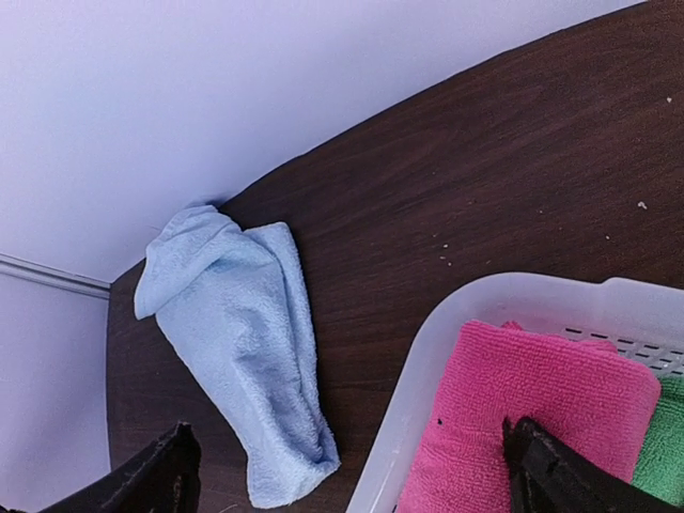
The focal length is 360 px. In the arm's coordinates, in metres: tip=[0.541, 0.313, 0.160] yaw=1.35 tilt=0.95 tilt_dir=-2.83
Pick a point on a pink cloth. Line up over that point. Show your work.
Pink cloth: at (590, 395)
Where the gripper would land: (411, 432)
Offset right in the picture ≈ 0.063 m
Offset up in the picture ≈ 0.010 m
Picture right, in the arm's axes = (cos(yaw), sin(yaw)) = (cos(1.35), sin(1.35)) = (0.219, 0.976)
Picture up, in the arm's axes = (-sin(yaw), cos(yaw)) = (-0.976, 0.219)
Move = offset right × picture right + offset up × picture up = 0.063 × (0.219, 0.976) + 0.010 × (-0.976, 0.219) = (0.004, 0.064) m
Target = tip + move = (0.541, 0.313) + (0.004, 0.064) = (0.545, 0.377) m
Length of the move = √(0.004² + 0.064²) = 0.064 m
Lined up before the move (within 0.02 m)? 0.064 ≥ 0.02, so no
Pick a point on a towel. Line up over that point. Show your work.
Towel: at (221, 288)
Where the gripper would land: (411, 432)
Offset right in the picture ≈ -0.198 m
Offset up in the picture ≈ 0.100 m
Picture right, in the arm's axes = (cos(yaw), sin(yaw)) = (cos(1.35), sin(1.35)) = (0.219, 0.976)
Picture up, in the arm's axes = (-sin(yaw), cos(yaw)) = (-0.976, 0.219)
Move = offset right × picture right + offset up × picture up = -0.198 × (0.219, 0.976) + 0.100 × (-0.976, 0.219) = (-0.141, -0.171) m
Target = tip + move = (0.541, 0.313) + (-0.141, -0.171) = (0.400, 0.142) m
Length of the move = √((-0.141)² + (-0.171)²) = 0.222 m
Lined up before the move (within 0.02 m)? 0.222 ≥ 0.02, so no
